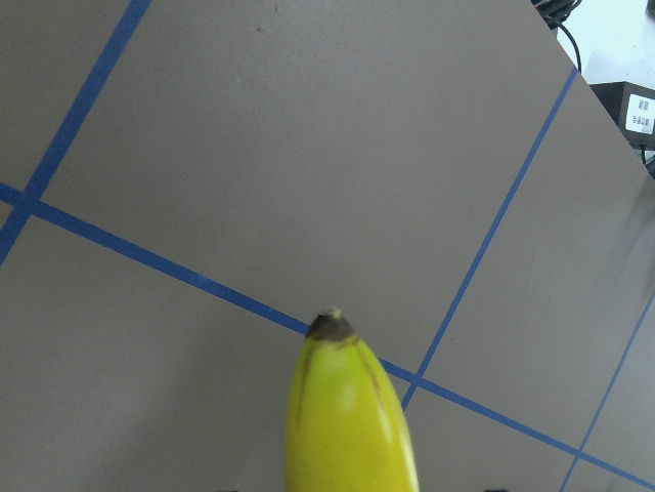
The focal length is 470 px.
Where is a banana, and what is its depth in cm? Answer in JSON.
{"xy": [349, 445], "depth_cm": 14.7}
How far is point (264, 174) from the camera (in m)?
0.38
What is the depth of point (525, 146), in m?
0.53
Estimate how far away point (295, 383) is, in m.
0.17
